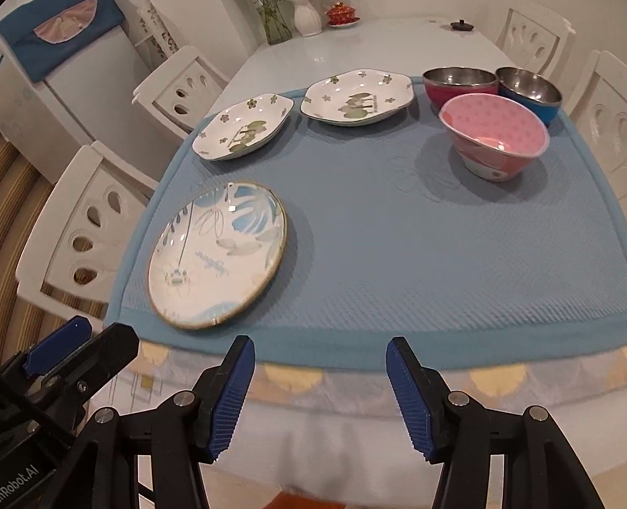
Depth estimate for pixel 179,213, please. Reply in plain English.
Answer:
The depth is 36.9 cm.
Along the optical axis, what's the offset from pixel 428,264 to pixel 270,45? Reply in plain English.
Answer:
That's about 56.3 cm.
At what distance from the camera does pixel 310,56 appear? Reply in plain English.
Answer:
Roughly 64.5 cm from the viewpoint.
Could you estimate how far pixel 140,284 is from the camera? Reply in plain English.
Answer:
Its depth is about 36.1 cm.
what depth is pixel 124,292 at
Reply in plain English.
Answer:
The depth is 36.2 cm.
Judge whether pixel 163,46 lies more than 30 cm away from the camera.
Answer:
yes
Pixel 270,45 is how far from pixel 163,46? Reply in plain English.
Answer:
About 39.1 cm.
